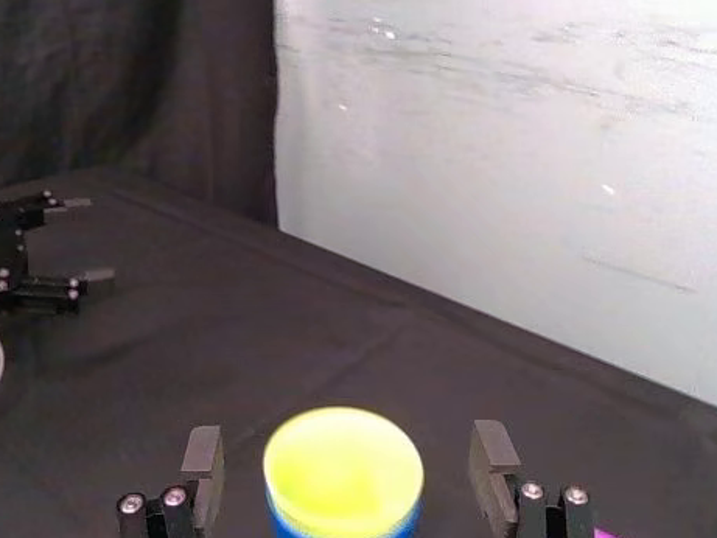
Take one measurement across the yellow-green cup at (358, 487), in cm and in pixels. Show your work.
Real size ≈ 6.2 cm
Endpoints: (265, 492), (424, 484)
Size in the image = sqrt((424 - 265)^2 + (492 - 484)^2) = 159 px
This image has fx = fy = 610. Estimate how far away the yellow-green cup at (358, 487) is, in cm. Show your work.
Depth = focal length * real size / size in the image = 610 * 6.2 / 159 = 23.8 cm
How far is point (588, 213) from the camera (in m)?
0.70
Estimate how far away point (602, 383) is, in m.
0.44
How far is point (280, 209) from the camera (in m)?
1.10
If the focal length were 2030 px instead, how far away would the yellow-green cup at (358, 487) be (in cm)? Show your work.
Depth = focal length * real size / size in the image = 2030 * 6.2 / 159 = 79.2 cm
